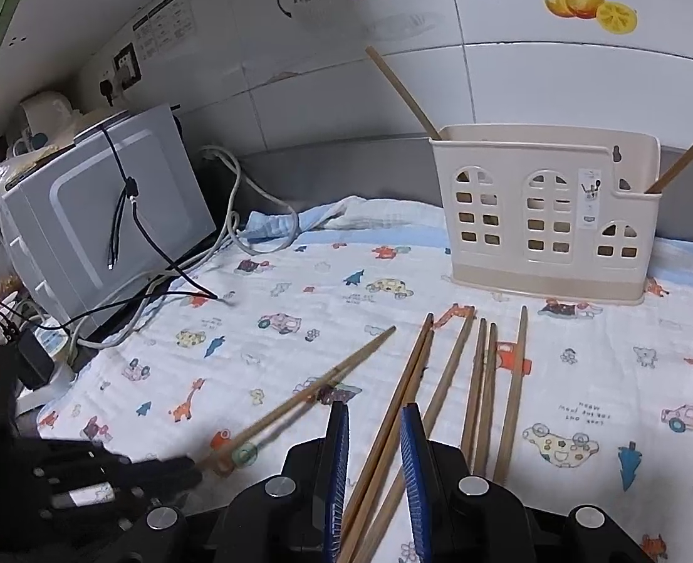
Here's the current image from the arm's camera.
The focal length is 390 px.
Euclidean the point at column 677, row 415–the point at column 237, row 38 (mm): 673
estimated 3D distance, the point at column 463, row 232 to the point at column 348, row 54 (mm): 285
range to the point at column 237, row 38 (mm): 484
